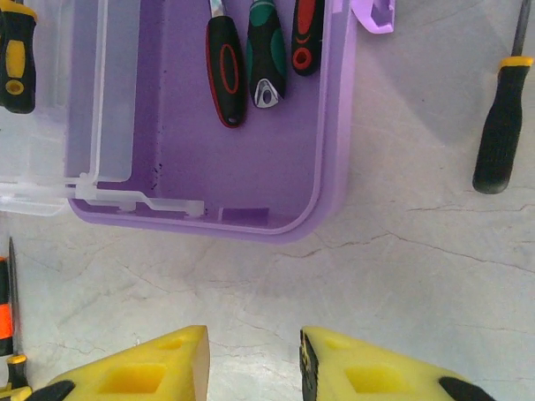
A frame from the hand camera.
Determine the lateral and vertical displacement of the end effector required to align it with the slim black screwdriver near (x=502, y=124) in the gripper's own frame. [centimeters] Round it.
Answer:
right: 11 and up: 4
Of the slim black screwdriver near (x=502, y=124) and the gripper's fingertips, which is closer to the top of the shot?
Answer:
the slim black screwdriver near (x=502, y=124)
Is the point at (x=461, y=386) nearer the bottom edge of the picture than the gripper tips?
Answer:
yes
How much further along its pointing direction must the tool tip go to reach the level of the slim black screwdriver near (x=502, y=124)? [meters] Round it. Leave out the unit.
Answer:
0.09
